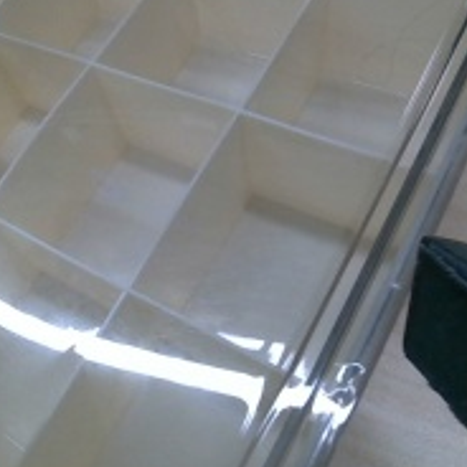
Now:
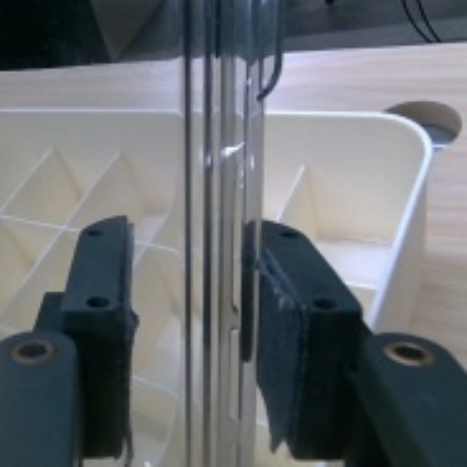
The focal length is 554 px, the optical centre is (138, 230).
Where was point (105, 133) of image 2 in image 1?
out of view
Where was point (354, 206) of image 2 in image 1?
[382, 42]
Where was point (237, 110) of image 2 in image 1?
moved
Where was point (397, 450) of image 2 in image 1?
on the gripper
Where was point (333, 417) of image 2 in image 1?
on the gripper
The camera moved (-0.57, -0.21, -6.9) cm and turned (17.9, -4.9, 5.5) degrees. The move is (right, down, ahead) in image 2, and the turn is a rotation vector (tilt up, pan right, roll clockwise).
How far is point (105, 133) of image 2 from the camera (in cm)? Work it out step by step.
Match in image 1: out of view, so can't triangulate
Estimated depth: about 13.9 cm
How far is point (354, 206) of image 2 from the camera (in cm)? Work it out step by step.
Match in image 1: (382, 42)
Lens distortion: small
Corrected for the turn = (382, 42) rotated by (-17.9, 4.9, -5.5) degrees = (413, 194)
Parallax in x = 413 - 354 = 59 px
Pixels from centre = 413 - 138 = 275 px
Depth = (focal length * move right - pixels from centre * move ahead) / parallax = (554 * (-0.57) - 275 * (-6.9)) / 59 = (-315.78 - (-1897.5)) / 59 = 1581.72 / 59 = 26.8 cm
